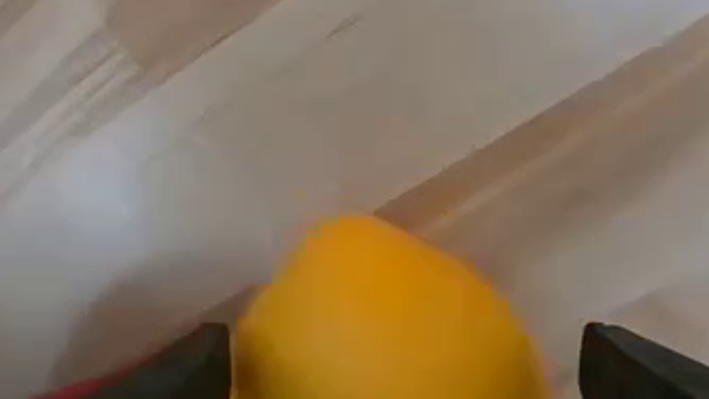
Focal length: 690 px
**Question:** Distance from camera: which is greater, the surface at (68, 285) or the surface at (296, 45)?
**Answer:** the surface at (68, 285)

**Question:** Please report the distance between the lens and the surface at (185, 217).
**Answer:** 5.5 in

**Question:** Which is farther from the spot the photo was taken from, the surface at (663, 387) or the surface at (555, 102)?
**Answer:** the surface at (555, 102)

**Question:** Depth of the surface at (599, 274) from the viewer?
**Answer:** 5.5 in

